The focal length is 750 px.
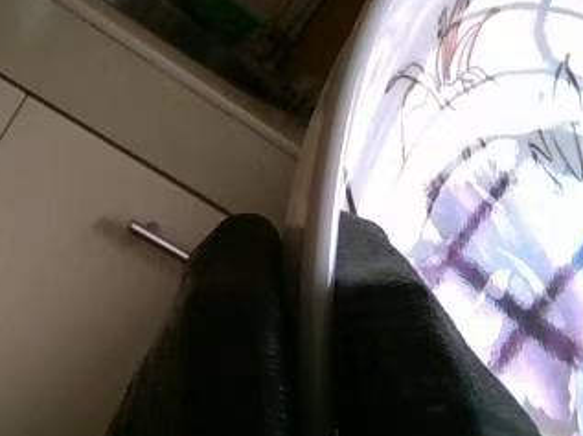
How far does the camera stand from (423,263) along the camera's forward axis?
0.125 m

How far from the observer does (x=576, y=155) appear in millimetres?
162

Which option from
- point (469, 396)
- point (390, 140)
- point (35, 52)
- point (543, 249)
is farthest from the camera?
point (35, 52)

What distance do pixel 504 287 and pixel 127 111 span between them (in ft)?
1.551

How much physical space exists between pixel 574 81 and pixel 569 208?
0.089ft

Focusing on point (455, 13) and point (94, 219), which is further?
point (94, 219)

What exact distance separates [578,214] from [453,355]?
0.337 feet

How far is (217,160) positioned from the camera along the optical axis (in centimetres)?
60.3

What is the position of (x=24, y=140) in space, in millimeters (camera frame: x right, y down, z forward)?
(-208, -61, 563)

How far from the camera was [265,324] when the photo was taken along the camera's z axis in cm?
6.6

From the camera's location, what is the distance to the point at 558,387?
0.454 ft

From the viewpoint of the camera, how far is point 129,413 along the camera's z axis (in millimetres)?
65

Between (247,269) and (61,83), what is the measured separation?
0.520 m

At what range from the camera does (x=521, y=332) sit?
137 millimetres

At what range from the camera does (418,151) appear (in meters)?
0.129

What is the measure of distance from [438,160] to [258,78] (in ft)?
2.562

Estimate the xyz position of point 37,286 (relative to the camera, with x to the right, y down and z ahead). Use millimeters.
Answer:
(-216, 57, 618)

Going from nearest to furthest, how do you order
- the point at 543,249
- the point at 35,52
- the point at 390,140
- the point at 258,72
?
the point at 390,140, the point at 543,249, the point at 35,52, the point at 258,72

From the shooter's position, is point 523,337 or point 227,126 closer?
point 523,337

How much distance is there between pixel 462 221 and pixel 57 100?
1.569ft

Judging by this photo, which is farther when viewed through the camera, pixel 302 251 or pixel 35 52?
pixel 35 52

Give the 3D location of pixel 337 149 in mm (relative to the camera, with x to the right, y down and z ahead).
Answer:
(5, -7, 81)

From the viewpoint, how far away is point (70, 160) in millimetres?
578
